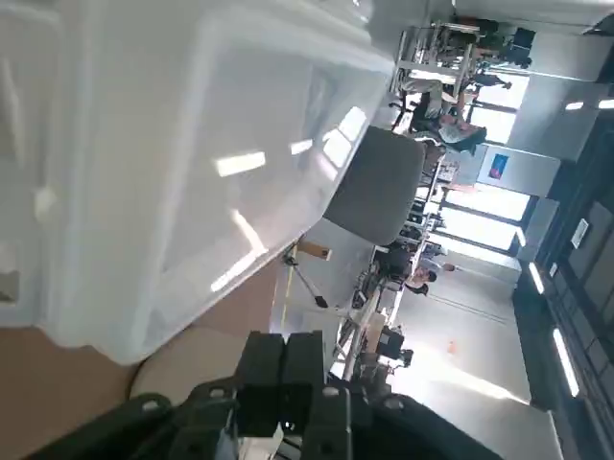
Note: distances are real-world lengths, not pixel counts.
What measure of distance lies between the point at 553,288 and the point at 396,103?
4279mm

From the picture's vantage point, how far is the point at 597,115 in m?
5.878

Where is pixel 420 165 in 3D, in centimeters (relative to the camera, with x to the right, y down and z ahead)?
(36.7, -22.8, 122.8)

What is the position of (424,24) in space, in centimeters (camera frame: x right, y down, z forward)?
(139.6, -255.9, 448.6)

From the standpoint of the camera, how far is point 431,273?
6946 mm

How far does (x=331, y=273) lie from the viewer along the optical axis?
4.430 meters

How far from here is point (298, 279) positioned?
321.8cm

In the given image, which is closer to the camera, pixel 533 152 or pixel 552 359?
pixel 552 359

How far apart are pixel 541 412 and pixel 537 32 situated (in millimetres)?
5708

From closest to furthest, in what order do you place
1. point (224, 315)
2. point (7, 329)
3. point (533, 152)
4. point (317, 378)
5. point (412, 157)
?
point (317, 378), point (7, 329), point (224, 315), point (412, 157), point (533, 152)

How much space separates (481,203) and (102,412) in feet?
23.622

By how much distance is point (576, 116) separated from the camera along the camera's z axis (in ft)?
19.555

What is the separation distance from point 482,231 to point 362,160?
631.9 cm

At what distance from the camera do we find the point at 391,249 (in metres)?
6.577

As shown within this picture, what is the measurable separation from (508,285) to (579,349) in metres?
2.263

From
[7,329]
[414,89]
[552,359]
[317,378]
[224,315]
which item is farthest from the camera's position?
[552,359]

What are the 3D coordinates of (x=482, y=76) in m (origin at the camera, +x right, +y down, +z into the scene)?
(2.593, -2.383, 5.548)

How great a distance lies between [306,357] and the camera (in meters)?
0.125

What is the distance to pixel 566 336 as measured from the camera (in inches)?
203.83

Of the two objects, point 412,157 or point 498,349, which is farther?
point 498,349

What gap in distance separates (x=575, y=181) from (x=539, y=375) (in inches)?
126.90

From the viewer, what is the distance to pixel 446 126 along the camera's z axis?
428.2cm

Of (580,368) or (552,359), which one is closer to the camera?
(580,368)
